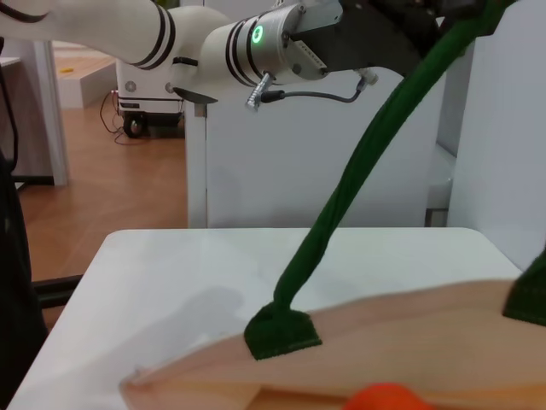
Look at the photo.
If I'm looking through this camera, how far away is pixel 323,138? Give it in millimeters.
891
Farther one, pixel 93,130 or pixel 136,160?
pixel 93,130
From this vantage point, how far off is pixel 17,94? Give it in millimeters.
2808
Does pixel 530,218 lie beyond 1500 millimetres of the camera?
no
Is pixel 404,202 more in the foreground than pixel 521,172?
no
